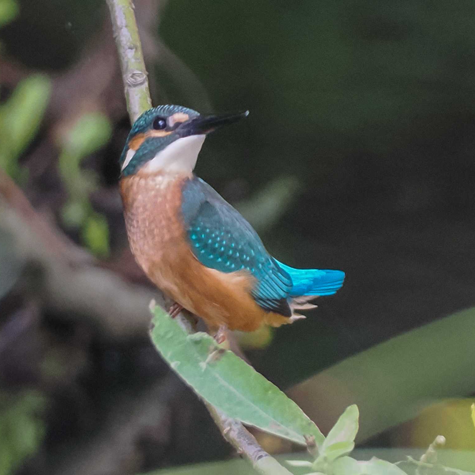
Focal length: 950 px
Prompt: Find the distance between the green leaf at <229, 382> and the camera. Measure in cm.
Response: 38.1 cm

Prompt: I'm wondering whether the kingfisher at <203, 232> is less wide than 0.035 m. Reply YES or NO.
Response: NO

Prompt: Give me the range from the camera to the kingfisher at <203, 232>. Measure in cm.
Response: 47.0 cm

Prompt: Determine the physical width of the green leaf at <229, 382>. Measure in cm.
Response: 2.1 cm

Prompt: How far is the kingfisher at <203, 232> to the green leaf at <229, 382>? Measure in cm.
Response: 10.9 cm

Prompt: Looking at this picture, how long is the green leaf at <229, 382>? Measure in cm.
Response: 8.1 cm

